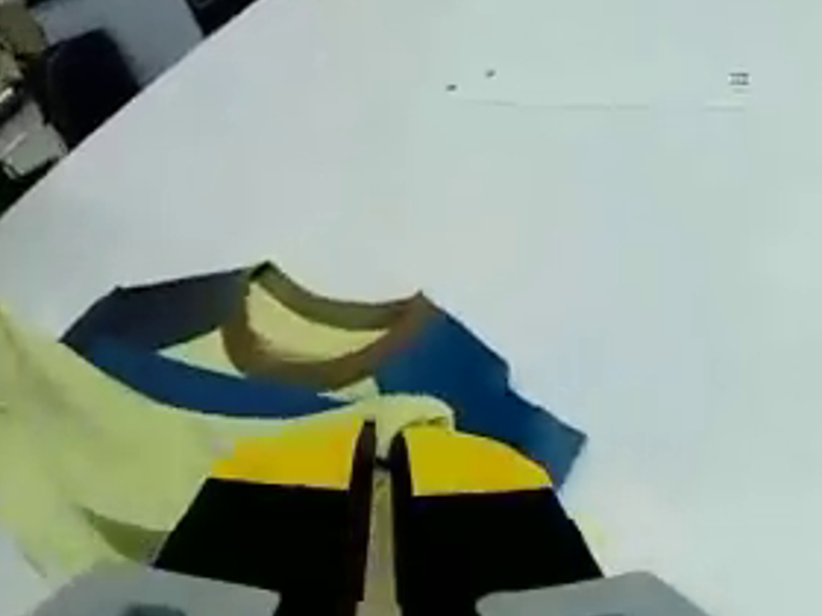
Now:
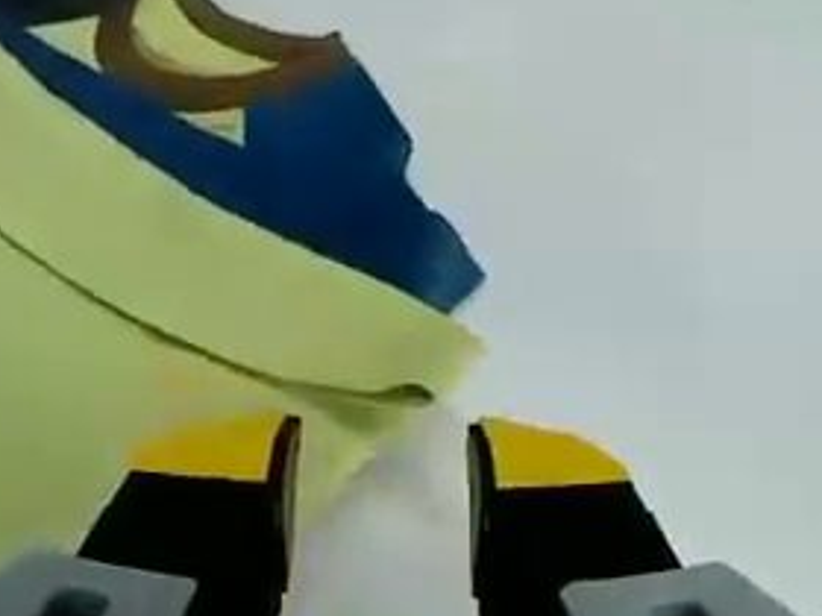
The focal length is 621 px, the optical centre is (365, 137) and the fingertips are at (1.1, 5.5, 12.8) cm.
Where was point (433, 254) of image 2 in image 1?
[543, 440]
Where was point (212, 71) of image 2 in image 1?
[335, 353]
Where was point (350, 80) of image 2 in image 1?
[445, 329]
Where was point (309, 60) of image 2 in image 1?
[408, 321]
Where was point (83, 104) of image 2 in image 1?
[239, 408]
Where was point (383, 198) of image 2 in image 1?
[499, 412]
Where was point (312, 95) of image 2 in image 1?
[420, 349]
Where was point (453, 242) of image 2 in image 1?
[553, 424]
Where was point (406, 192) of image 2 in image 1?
[515, 401]
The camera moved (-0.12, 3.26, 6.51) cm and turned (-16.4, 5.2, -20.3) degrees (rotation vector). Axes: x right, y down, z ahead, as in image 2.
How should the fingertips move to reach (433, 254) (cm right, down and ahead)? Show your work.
Match in image 1: (543, 440)
Lens distortion: too large to triangulate
Depth by eye ≈ 18.8 cm
Right of the camera = (x - centre x) · depth / focal length = (433 - 365) · 18.8 / 621 = 2.1 cm
Down from the camera = (y - centre y) · depth / focal length = (254 - 137) · 18.8 / 621 = 3.5 cm
Offset = (right, down, depth) - fingertips = (2.1, 3.5, 18.8) - (1.1, 5.5, 12.8) = (1.0, -2.0, 6.0) cm
Would the fingertips close on that exact spot? no
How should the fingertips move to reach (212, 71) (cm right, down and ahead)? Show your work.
Match in image 1: (335, 353)
Lens distortion: too large to triangulate
Depth by eye ≈ 25.6 cm
Right of the camera ≈ -6.5 cm
Down from the camera ≈ -2.8 cm
Offset = (right, down, depth) - fingertips = (-6.5, -2.8, 25.6) - (1.1, 5.5, 12.8) = (-7.6, -8.3, 12.8) cm
Would the fingertips close on that exact spot? no
